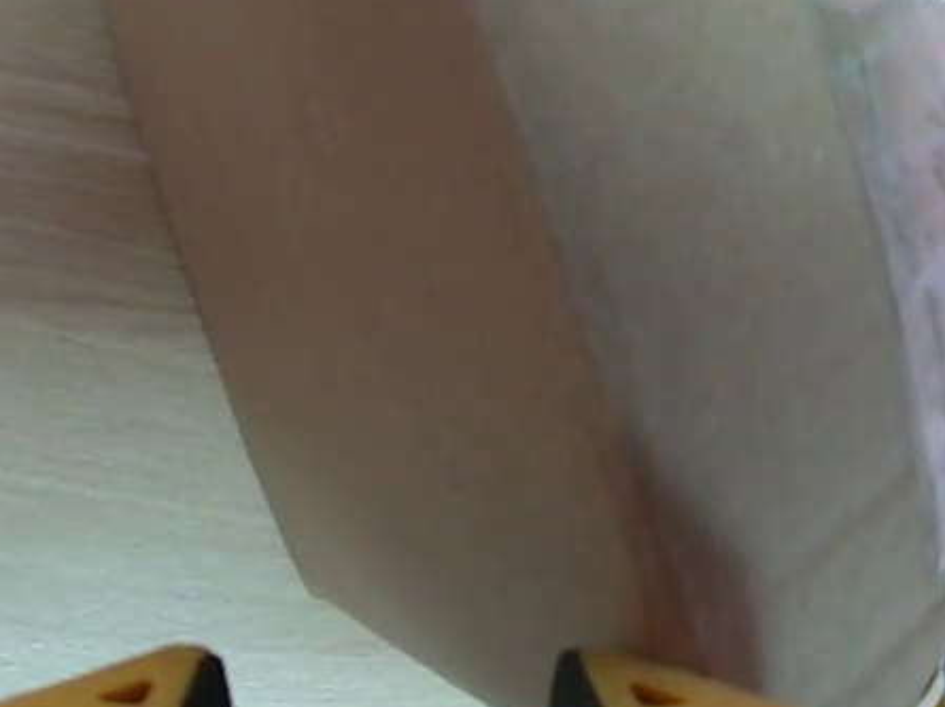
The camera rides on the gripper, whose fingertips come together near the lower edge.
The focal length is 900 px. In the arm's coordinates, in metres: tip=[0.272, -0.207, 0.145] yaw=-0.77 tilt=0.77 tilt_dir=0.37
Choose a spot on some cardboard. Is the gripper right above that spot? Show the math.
Cardboard: pixel (464, 11)
Where the gripper would land: (186, 534)
Offset right in the image ≈ -0.009 m, ignoring height (the point only appears right of the landing spot because of the viewpoint)
Offset up in the image ≈ 0.061 m
Image right, in the arm's axes = (cos(yaw), sin(yaw)) = (cos(-0.77), sin(-0.77)) = (0.718, -0.696)
Image up, in the arm's axes = (-sin(yaw), cos(yaw)) = (0.696, 0.718)
Move = offset right × image right + offset up × image up = -0.009 × (0.718, -0.696) + 0.061 × (0.696, 0.718) = (0.036, 0.050) m
Goal = tip + move = (0.272, -0.207) + (0.036, 0.050) = (0.308, -0.157) m
Length of the move = √(0.036² + 0.050²) = 0.062 m
Lined up (within 0.02 m)? 0.062 ≥ 0.02, so no
